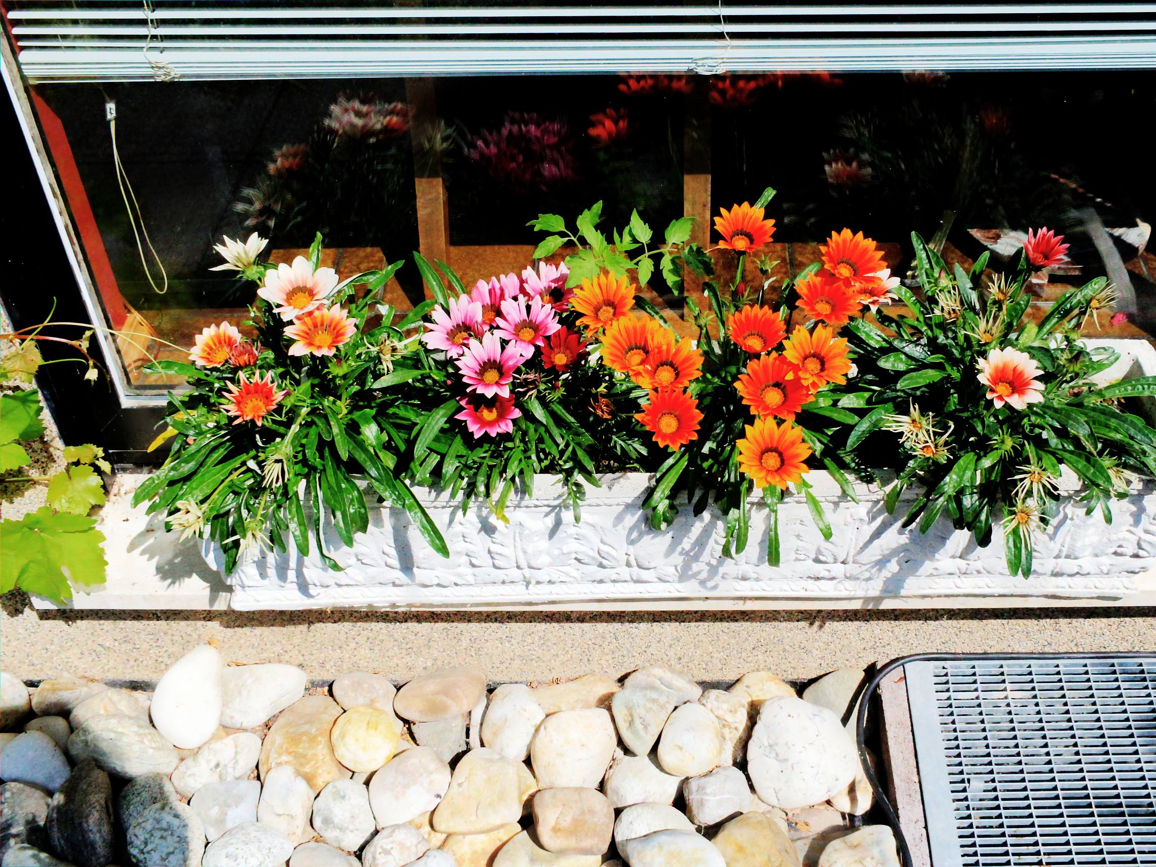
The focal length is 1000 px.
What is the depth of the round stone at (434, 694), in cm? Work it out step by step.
Endpoints: (393, 707), (486, 682)
Actual size ~ 25.1 cm
Apparent size = sqrt((486 - 393)**2 + (707 - 682)**2) = 96 px
Depth = focal length * actual size / apparent size = 1000 * 25.1 / 96 = 261.5 cm
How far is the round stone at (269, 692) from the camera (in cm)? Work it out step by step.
Endpoints: (221, 681), (307, 681)
Actual size ~ 22.3 cm
Apparent size = 307 - 221 = 86 px
Depth = focal length * actual size / apparent size = 1000 * 22.3 / 86 = 259.3 cm
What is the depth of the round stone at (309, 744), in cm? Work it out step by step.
Endpoints: (314, 695), (314, 792)
Actual size ~ 24.3 cm
Apparent size = 792 - 695 = 97 px
Depth = focal length * actual size / apparent size = 1000 * 24.3 / 97 = 250.5 cm
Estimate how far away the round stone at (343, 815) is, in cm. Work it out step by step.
Endpoints: (348, 778), (348, 852)
Actual size ~ 17.5 cm
Apparent size = 852 - 778 = 74 px
Depth = focal length * actual size / apparent size = 1000 * 17.5 / 74 = 236.5 cm
